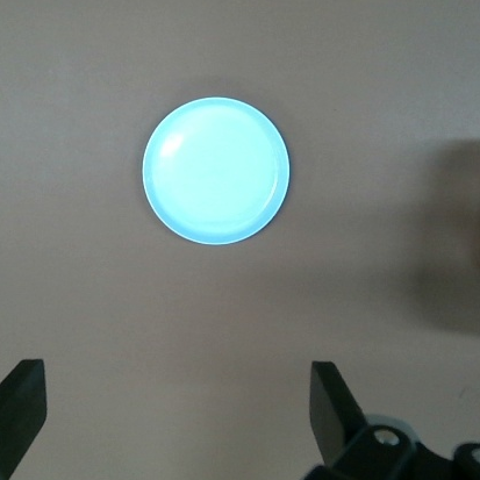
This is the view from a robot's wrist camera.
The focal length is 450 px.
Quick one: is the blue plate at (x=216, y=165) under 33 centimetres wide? yes
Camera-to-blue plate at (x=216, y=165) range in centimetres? Roughly 58 centimetres.
